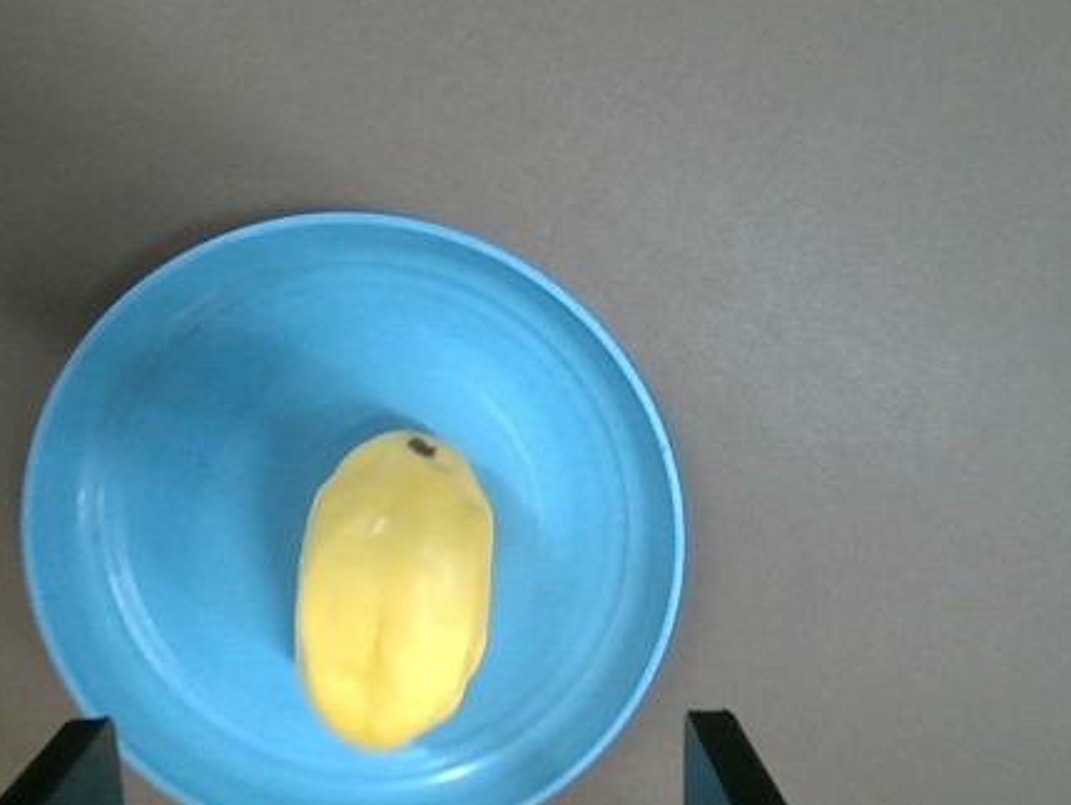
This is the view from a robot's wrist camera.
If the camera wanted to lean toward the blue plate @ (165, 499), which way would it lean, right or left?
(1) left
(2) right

1

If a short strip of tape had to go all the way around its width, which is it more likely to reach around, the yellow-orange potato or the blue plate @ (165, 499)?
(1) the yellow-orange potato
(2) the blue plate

1

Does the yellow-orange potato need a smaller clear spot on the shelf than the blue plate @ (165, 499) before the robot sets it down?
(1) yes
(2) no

1

